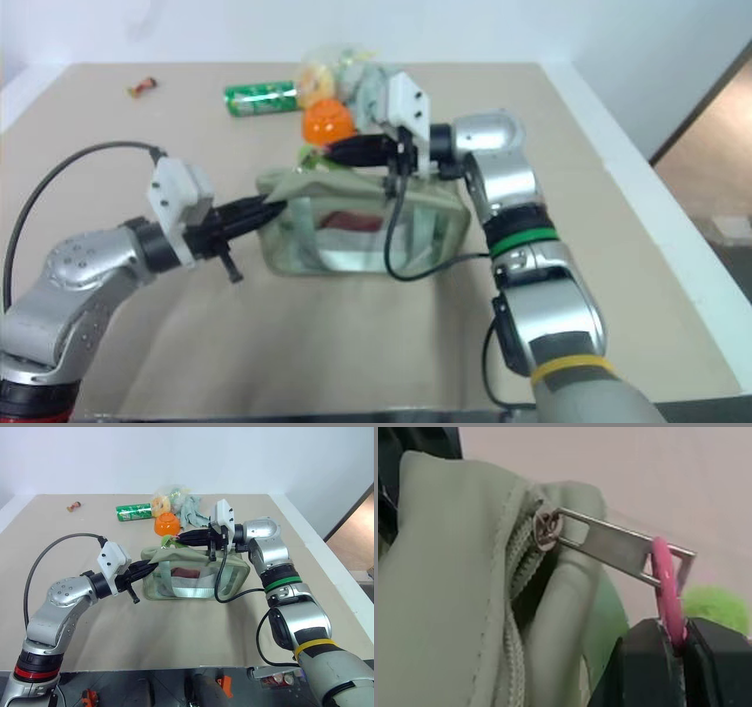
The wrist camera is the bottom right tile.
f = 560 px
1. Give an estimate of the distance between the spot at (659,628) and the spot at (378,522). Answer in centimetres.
8.4cm
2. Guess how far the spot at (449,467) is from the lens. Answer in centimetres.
13.1cm
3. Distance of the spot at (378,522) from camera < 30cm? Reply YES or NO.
YES
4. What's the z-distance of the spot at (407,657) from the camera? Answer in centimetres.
9.1cm
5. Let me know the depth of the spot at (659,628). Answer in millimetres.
90mm
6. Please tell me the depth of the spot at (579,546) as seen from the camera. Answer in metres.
0.124m
